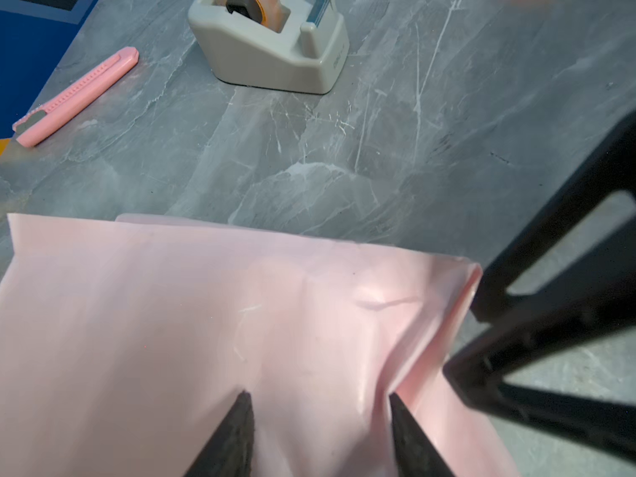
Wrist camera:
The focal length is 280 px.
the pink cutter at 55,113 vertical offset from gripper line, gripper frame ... 0.074 metres up.
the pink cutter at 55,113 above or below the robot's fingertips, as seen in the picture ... Above.
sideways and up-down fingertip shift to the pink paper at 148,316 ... 0.066 metres to the left and 0.015 metres up.
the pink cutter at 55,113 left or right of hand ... Left.
